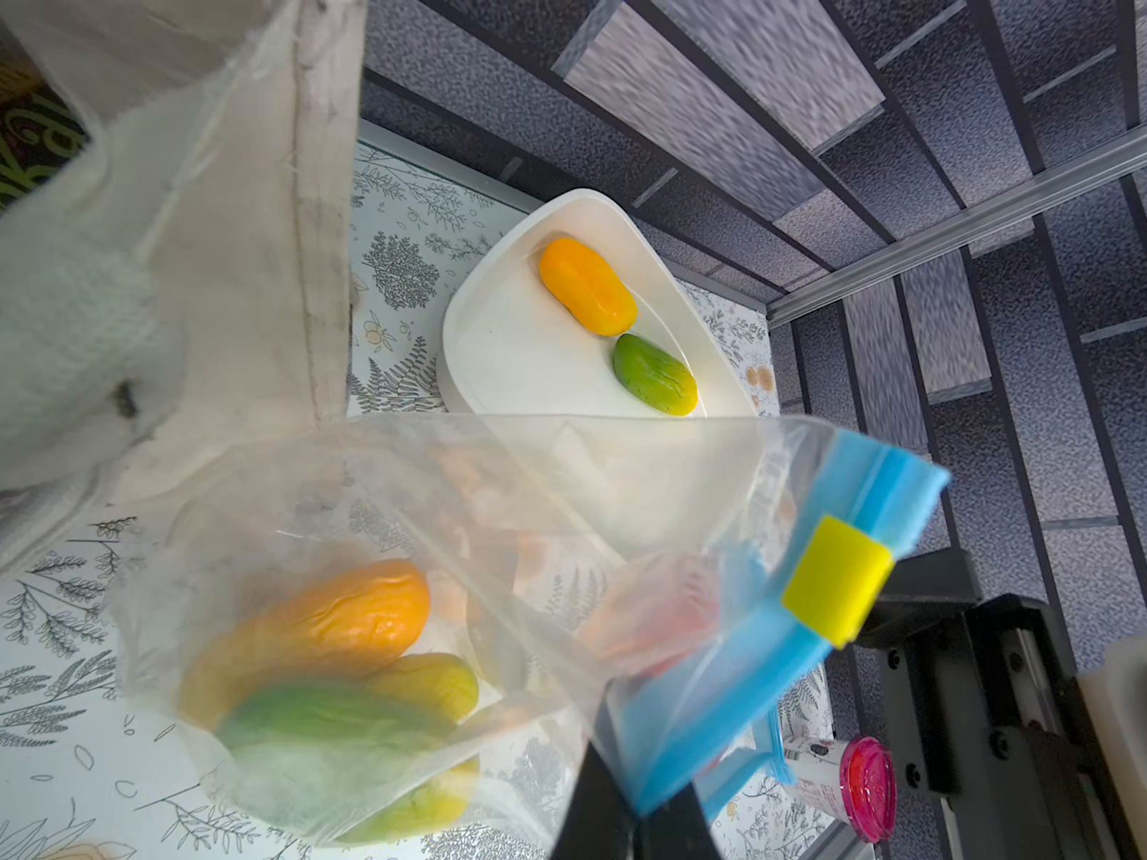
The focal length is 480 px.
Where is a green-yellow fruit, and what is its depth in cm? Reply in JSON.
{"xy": [654, 376], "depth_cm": 52.7}
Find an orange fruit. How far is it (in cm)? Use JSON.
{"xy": [587, 287], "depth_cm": 48.0}
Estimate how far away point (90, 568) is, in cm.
25.5
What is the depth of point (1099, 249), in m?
0.591
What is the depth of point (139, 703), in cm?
25.6
